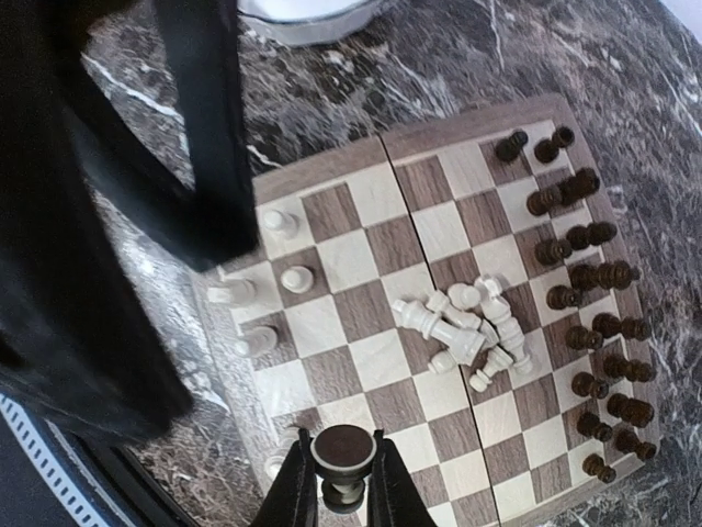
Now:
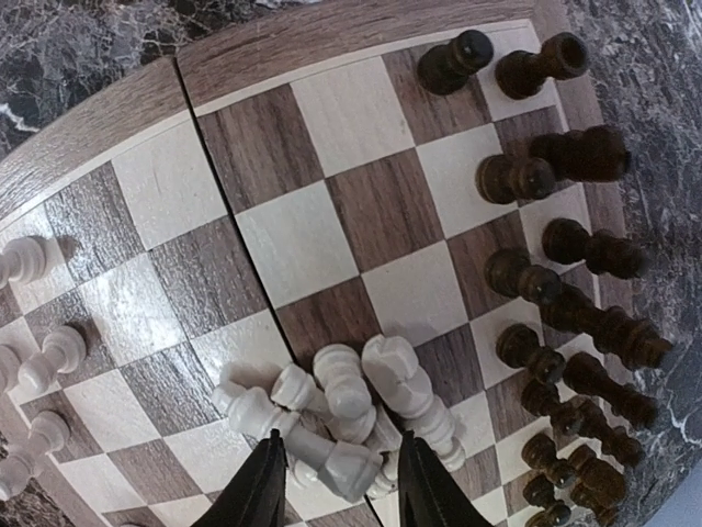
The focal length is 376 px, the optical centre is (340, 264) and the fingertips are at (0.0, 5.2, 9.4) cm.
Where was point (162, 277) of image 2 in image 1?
[370, 242]
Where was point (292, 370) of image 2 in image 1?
[436, 292]
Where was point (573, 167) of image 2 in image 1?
[573, 192]
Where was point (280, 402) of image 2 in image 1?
[430, 308]
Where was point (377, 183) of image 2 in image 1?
[479, 204]
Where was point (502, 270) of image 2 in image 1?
[543, 248]
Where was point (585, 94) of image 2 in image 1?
[586, 159]
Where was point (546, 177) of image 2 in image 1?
[557, 192]
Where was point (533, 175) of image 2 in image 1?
[551, 193]
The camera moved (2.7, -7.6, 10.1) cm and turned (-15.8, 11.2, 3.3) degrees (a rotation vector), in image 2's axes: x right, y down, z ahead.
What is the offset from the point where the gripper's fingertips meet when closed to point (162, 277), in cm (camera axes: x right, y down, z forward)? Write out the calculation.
In image 1: (370, 242)
Lens distortion: large, but it has little effect on this depth
Corrected for the turn = (370, 242) rotated by (15.8, -11.2, -3.3) degrees = (291, 133)
Parallax in y = 133 − 277 = -144 px
Pixels from centre = 133 − 264 = -131 px
Depth = (focal length × move down − pixels from centre × move ahead) ÷ parallax = (376 × (-7.6) − (-131) × 10.1) ÷ (-144) = (-2857.6 − (-1323.1)) ÷ (-144) = -1534.5 ÷ (-144) = 10.7 cm
Right of the camera ≈ -5.5 cm
Down from the camera ≈ 0.4 cm
Offset = (right, down, depth) − fingertips = (-5.5, 0.4, 10.7) − (0.0, 5.2, 9.4) = (-5.5, -4.8, 1.3) cm
Is that point where the fingertips would close? no
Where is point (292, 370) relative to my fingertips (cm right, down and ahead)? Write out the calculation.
In image 1: (436, 292)
Lens distortion: small
Corrected for the turn = (436, 292) rotated by (15.8, -11.2, -3.3) degrees = (360, 184)
Parallax in y = 184 − 370 = -186 px
Pixels from centre = 184 − 264 = -80 px
Depth = (focal length × move down − pixels from centre × move ahead) ÷ parallax = (376 × (-7.6) − (-80) × 10.1) ÷ (-186) = (-2857.6 − (-808)) ÷ (-186) = -2049.6 ÷ (-186) = 11.0 cm
Right of the camera = (x − centre x) × depth ÷ focal length = (292 − 340) × 11.0 ÷ 376 = -1.4 cm
Down from the camera = (y − centre y) × depth ÷ focal length = (370 − 264) × 11.0 ÷ 376 = 3.1 cm
Offset = (right, down, depth) − fingertips = (-1.4, 3.1, 11.0) − (0.0, 5.2, 9.4) = (-1.4, -2.1, 1.6) cm
Is that point where the fingertips would close? no
